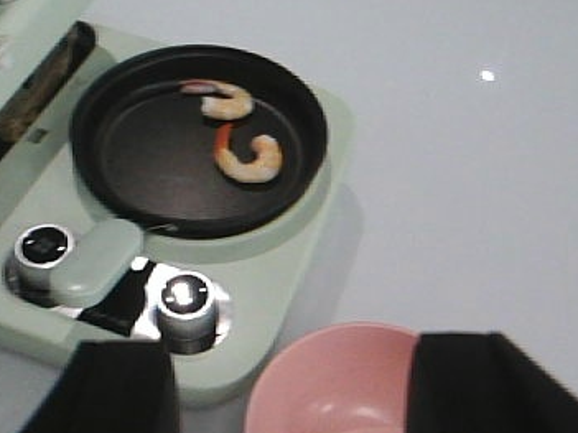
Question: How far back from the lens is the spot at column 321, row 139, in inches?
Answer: 20.4 in

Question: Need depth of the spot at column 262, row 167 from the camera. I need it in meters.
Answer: 0.518 m

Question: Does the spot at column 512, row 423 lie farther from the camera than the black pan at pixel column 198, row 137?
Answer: nope

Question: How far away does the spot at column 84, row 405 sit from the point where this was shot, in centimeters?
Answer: 9.4 cm

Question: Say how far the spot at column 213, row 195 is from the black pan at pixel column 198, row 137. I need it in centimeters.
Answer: 5.5 cm

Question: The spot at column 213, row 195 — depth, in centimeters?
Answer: 50.7 cm

